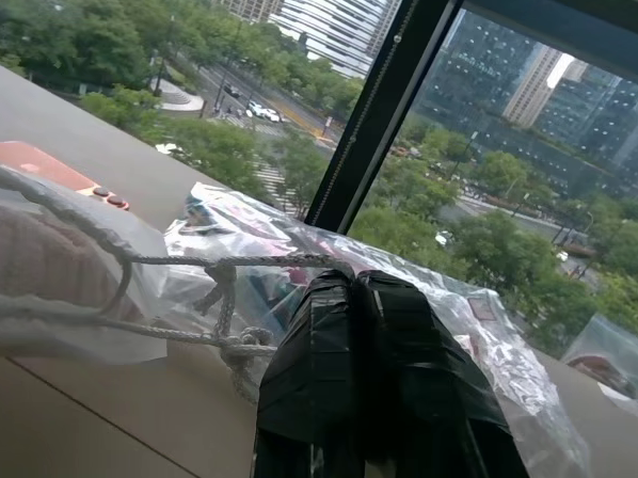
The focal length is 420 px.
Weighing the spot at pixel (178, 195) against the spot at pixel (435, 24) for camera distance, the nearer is the spot at pixel (178, 195).
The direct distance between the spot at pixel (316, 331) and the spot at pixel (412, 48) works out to 64.1 centimetres.
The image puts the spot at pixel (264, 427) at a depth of 5.9 centimetres.
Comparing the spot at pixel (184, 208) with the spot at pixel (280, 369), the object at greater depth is the spot at pixel (184, 208).
